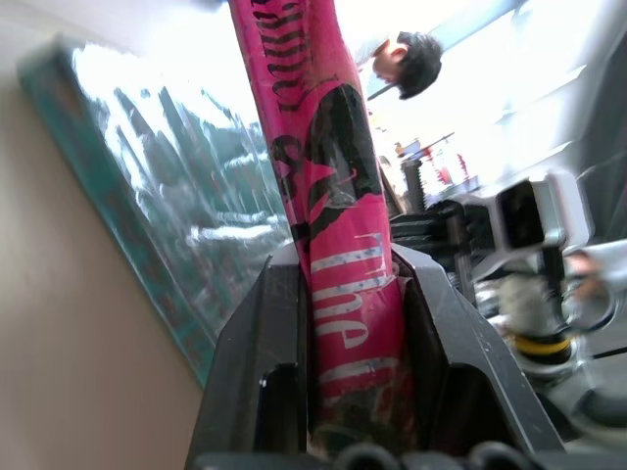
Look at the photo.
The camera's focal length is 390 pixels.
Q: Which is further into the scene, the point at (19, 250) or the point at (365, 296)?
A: The point at (19, 250)
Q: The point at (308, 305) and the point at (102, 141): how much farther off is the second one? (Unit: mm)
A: Around 82 millimetres
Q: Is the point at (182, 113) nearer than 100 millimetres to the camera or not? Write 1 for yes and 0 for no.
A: 0
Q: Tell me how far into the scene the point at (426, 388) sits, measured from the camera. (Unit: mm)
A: Around 63 millimetres
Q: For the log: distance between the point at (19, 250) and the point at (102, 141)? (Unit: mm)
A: Around 56 millimetres
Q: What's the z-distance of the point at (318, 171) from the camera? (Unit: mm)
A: Around 71 millimetres
